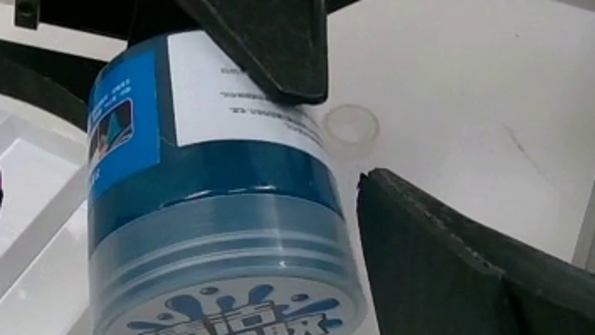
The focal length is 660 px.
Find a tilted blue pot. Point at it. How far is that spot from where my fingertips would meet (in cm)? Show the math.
Where the fingertips would meet: at (174, 179), depth ≈ 14.9 cm
Tilted blue pot: at (219, 251), depth ≈ 13.4 cm
Forward = object depth − fingertip depth = 13.4 − 14.9 = -1.5 cm
Right of the fingertips ≈ 1.0 cm
Down from the fingertips ≈ 1.3 cm
Straight-line distance = √(forward² + right² + down²) = √((-1.5)² + 1.0² + 1.3²) = 2.2 cm
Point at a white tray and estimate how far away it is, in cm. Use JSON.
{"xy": [26, 184], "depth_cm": 59.2}
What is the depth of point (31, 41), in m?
0.733
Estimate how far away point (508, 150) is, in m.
0.591
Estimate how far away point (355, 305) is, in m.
0.146
